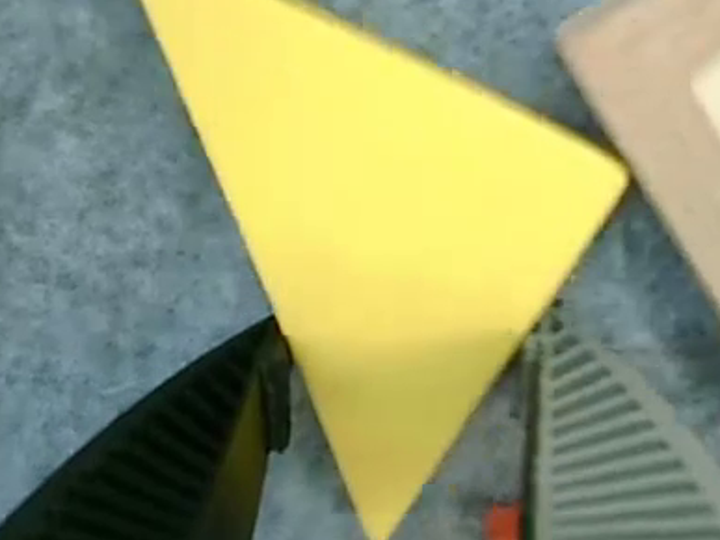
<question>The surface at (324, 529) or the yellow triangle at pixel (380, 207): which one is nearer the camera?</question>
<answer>The yellow triangle at pixel (380, 207).</answer>
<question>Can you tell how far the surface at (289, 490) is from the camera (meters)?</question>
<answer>0.137 meters.</answer>
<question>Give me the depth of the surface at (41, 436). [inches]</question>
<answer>5.3 inches.</answer>
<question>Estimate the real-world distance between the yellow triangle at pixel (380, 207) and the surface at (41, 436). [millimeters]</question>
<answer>68 millimeters.</answer>
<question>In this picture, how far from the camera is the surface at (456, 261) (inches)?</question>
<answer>4.4 inches.</answer>
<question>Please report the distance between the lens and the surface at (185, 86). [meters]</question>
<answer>0.103 meters.</answer>
